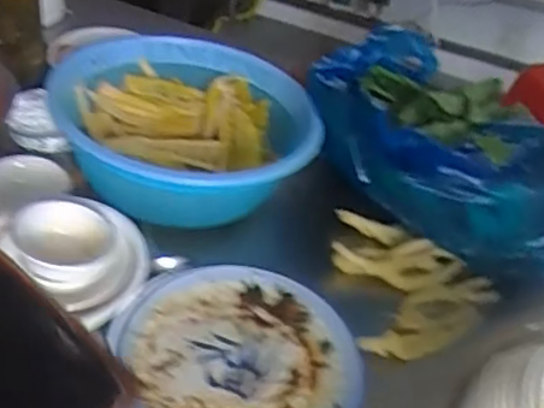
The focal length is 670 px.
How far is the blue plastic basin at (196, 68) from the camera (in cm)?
90.3
